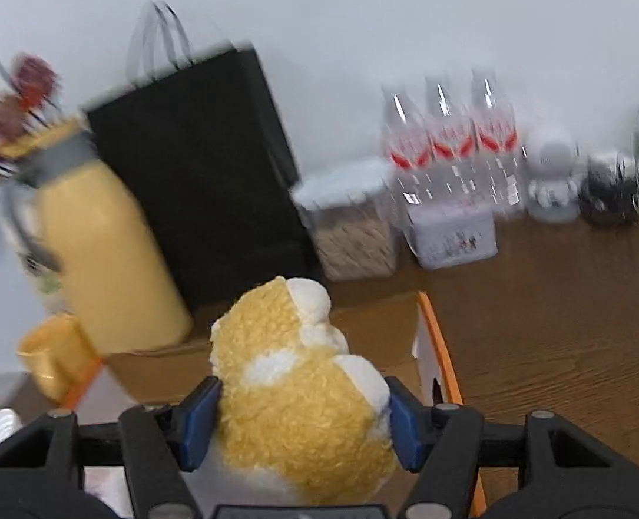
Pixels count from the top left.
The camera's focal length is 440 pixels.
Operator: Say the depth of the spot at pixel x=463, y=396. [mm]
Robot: 341 millimeters
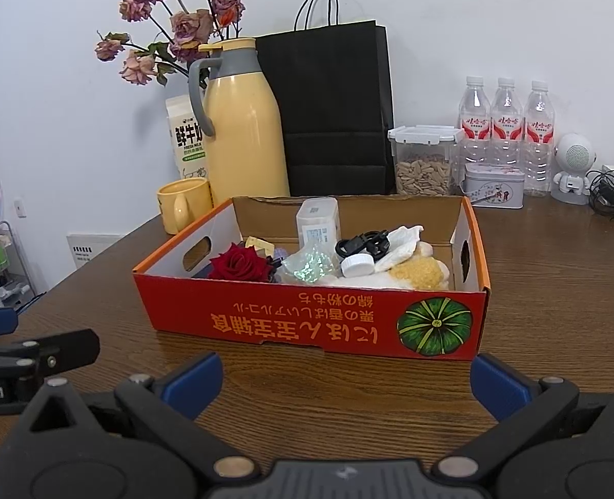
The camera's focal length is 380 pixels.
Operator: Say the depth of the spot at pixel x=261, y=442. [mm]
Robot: 250 millimeters
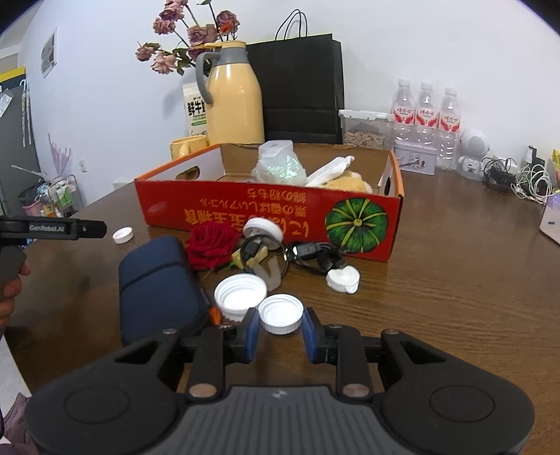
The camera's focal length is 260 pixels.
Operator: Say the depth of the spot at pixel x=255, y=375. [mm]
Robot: 158 millimeters
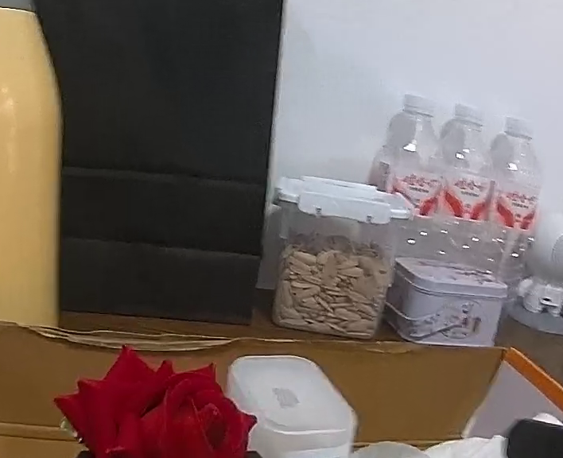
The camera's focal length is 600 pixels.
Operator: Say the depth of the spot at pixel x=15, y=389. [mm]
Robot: 297 millimeters
